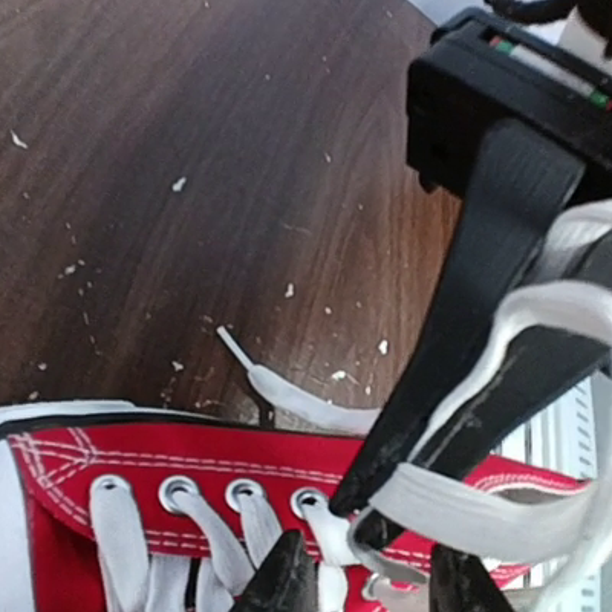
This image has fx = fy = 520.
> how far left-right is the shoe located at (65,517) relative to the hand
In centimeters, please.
Close to 6.5 cm left.
